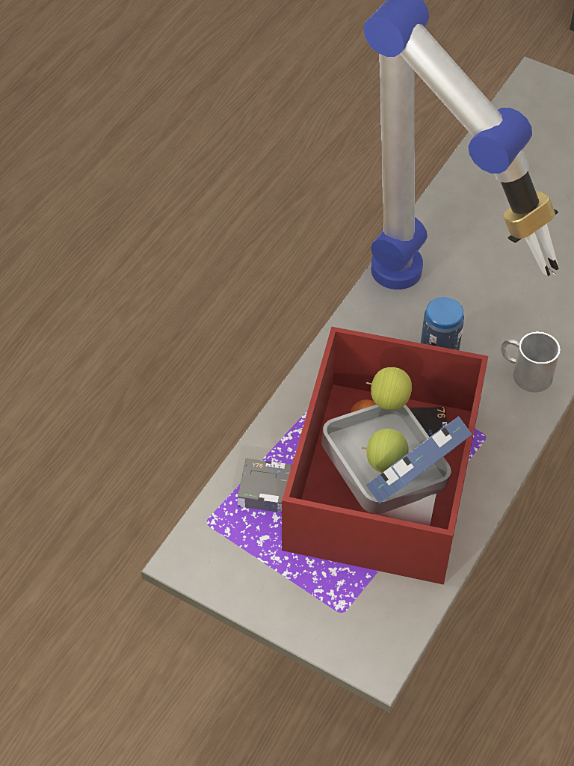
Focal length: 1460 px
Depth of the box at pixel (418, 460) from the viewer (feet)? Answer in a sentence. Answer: I'd estimate 8.2 feet.
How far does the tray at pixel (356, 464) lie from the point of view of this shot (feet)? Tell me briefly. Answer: About 8.8 feet.
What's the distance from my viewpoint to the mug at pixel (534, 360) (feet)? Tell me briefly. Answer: Roughly 9.6 feet from the viewpoint.
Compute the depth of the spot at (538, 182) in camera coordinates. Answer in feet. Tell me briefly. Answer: Around 10.6 feet.
